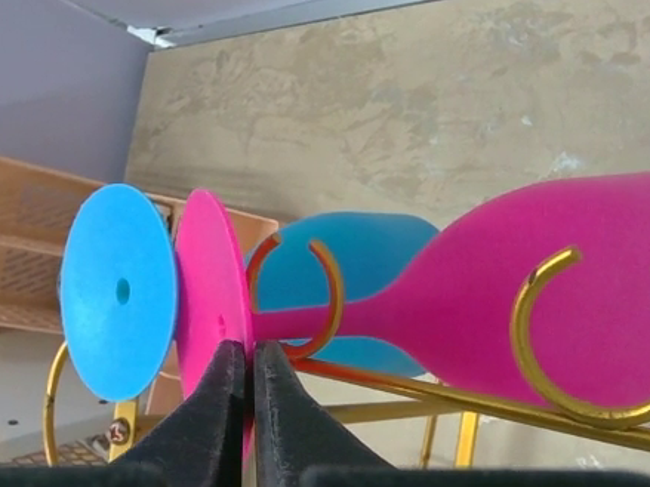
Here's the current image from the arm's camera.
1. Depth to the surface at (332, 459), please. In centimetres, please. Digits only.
7.9
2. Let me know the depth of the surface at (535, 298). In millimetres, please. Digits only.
151
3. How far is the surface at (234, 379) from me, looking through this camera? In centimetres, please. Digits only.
11.4
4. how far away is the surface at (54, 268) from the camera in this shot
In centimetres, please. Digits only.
74.1
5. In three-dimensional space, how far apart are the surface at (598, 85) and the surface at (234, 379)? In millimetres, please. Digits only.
443
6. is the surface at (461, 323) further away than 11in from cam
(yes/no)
No
